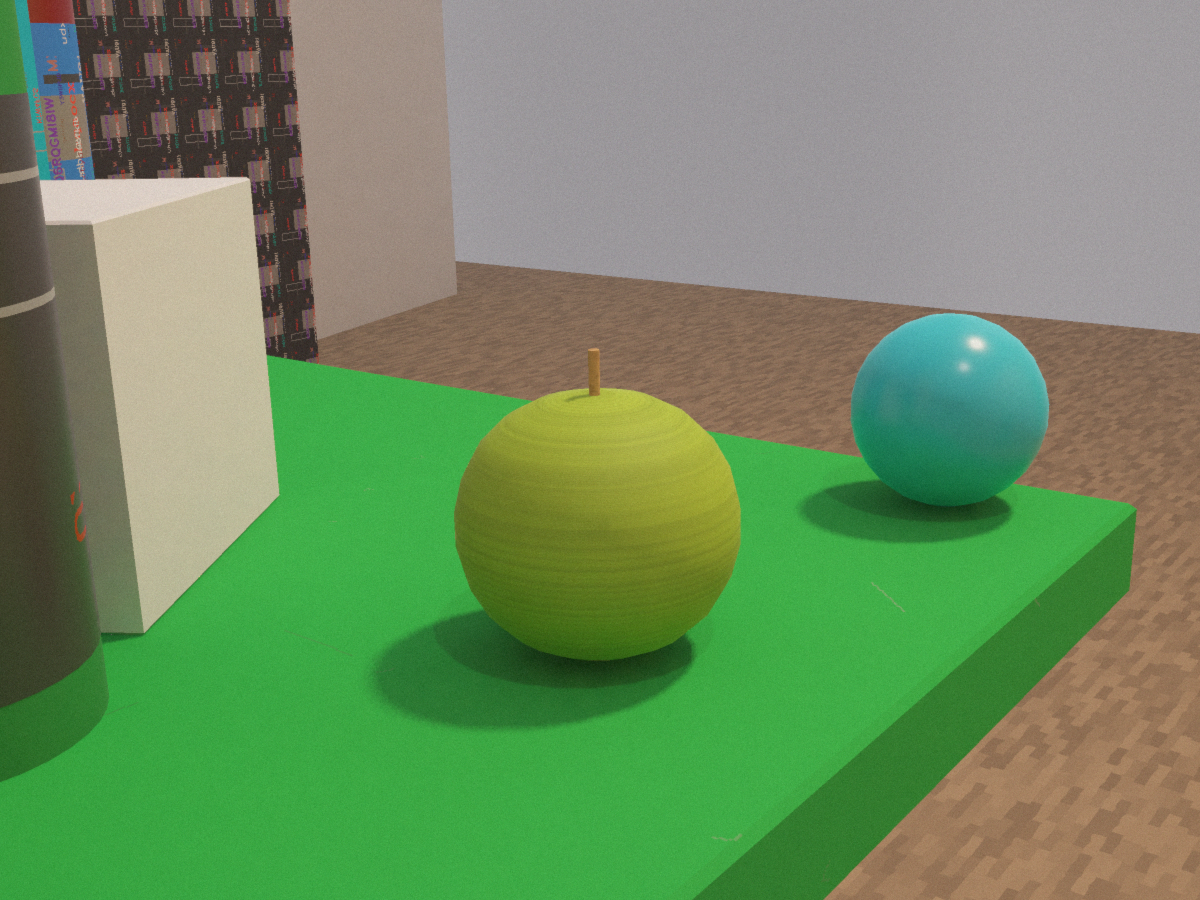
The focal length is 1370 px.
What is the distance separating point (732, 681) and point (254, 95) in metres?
3.385

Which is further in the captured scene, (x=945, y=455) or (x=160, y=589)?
(x=945, y=455)

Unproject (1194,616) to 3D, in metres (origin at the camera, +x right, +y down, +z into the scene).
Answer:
(0.966, 0.270, 2.219)

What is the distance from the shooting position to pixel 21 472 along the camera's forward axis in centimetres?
25.8

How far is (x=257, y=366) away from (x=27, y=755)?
0.166 meters

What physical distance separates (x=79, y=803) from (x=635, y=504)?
121mm

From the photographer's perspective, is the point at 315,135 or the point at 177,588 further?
the point at 315,135

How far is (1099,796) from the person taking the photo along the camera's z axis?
5.573ft

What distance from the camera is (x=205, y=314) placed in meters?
0.368

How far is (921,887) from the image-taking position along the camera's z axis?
1524 mm

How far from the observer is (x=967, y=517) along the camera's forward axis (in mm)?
398

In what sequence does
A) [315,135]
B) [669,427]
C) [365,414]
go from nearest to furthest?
1. [669,427]
2. [365,414]
3. [315,135]

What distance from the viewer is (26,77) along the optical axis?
0.494m

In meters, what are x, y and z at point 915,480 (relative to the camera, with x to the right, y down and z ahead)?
(0.090, 0.009, 0.389)

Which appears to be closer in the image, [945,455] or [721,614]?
[721,614]

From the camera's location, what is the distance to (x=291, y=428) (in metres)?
0.510

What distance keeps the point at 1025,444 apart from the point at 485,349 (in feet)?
13.129

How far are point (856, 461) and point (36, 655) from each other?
273 mm

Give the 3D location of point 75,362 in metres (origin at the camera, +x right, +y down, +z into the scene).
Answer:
(-0.119, -0.020, 0.311)

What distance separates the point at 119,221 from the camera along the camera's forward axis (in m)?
0.315

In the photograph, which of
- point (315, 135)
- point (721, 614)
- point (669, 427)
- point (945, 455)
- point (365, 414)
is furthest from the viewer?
point (315, 135)

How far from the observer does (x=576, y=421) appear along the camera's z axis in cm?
29.0
